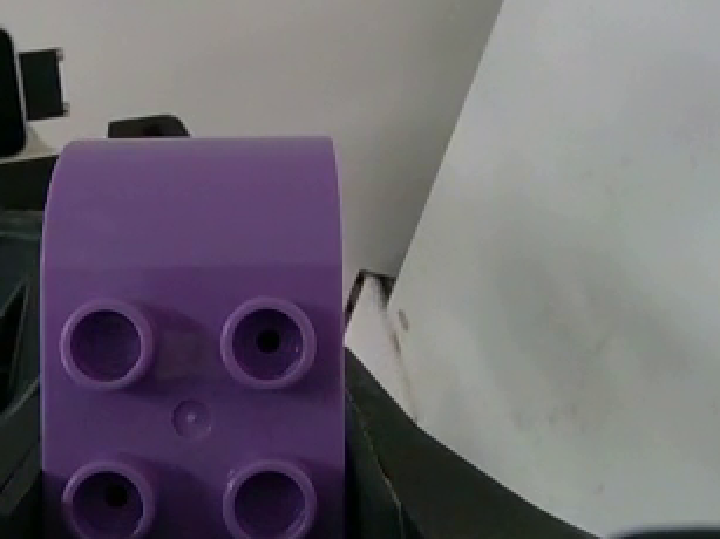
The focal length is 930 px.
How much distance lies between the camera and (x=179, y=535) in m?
0.095

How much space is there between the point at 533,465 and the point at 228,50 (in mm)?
387

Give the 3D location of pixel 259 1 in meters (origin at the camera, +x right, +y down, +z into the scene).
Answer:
(-0.075, -0.197, 0.672)

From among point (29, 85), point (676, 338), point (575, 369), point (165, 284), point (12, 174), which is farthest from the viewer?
point (575, 369)

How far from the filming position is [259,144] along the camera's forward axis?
0.347 feet

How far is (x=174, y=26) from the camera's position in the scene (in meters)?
0.669

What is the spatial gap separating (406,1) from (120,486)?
2.089ft

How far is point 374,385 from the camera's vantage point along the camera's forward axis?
123 millimetres

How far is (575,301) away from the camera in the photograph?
45.8cm

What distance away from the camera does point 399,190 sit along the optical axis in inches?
30.20

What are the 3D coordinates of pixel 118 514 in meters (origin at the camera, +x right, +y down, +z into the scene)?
(-0.026, 0.027, 0.099)

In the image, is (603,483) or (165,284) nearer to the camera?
(165,284)

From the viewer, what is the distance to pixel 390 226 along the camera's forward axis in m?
0.782

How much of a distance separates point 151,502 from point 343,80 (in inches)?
25.35

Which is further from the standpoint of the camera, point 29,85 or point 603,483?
point 603,483

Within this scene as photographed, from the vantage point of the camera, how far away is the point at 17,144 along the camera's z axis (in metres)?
0.288

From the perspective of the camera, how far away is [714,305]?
0.359m

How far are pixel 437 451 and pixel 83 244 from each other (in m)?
0.043

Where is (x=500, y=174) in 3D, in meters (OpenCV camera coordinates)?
(0.084, -0.058, 0.578)

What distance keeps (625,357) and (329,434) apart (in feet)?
1.087

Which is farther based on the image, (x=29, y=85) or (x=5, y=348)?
(x=29, y=85)

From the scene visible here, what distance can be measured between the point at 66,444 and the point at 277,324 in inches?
1.01

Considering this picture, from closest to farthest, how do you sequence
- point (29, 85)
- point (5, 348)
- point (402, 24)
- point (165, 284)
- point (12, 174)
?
point (165, 284), point (5, 348), point (12, 174), point (29, 85), point (402, 24)
